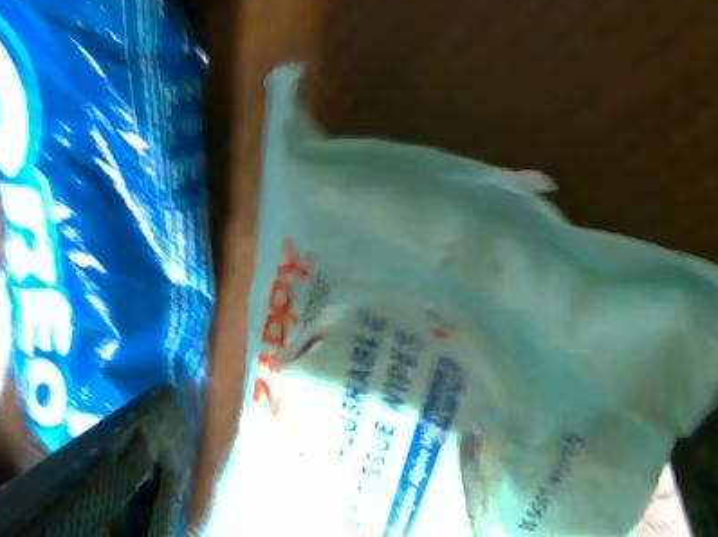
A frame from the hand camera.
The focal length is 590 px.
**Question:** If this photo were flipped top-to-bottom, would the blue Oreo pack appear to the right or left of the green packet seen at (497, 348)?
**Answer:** left

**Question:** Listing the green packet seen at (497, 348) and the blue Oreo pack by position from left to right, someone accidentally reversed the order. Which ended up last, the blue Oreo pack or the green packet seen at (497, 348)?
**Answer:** the blue Oreo pack

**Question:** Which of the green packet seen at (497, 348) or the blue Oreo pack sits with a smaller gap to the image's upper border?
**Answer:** the blue Oreo pack

